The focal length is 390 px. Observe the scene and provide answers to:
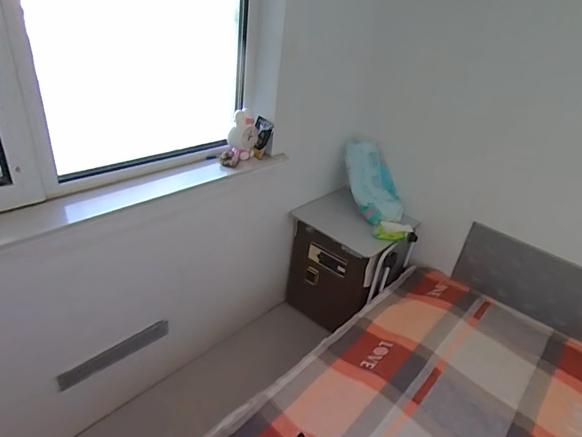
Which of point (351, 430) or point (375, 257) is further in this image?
point (375, 257)

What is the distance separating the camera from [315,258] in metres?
1.910

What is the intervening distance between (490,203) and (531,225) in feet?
0.637

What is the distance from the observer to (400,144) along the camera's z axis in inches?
73.52

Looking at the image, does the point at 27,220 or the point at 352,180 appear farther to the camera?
the point at 352,180

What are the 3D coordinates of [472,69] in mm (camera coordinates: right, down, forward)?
(803, -661, 1735)

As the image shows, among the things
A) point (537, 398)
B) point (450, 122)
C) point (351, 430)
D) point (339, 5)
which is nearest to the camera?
point (351, 430)

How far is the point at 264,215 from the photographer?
5.646 feet

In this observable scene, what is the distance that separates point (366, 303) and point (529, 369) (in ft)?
2.096

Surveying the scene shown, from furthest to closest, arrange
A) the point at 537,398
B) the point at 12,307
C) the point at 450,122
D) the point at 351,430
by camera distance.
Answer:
1. the point at 450,122
2. the point at 537,398
3. the point at 351,430
4. the point at 12,307

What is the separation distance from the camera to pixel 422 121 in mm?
1822

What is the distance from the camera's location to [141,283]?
1361mm

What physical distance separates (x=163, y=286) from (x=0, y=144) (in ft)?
2.220

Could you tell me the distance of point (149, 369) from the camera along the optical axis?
1529mm

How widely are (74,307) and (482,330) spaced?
147.4 cm

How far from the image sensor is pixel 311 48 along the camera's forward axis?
1522 mm

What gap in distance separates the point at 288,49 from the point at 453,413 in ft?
4.442

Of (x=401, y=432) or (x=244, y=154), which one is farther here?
(x=244, y=154)

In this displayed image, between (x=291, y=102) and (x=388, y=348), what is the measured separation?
1.005 metres

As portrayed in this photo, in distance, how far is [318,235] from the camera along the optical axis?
73.06 inches

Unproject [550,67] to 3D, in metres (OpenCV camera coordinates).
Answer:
(1.066, -0.619, 1.610)

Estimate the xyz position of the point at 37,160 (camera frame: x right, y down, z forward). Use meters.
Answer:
(-0.692, -0.158, 1.070)

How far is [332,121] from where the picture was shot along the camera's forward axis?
5.749 feet
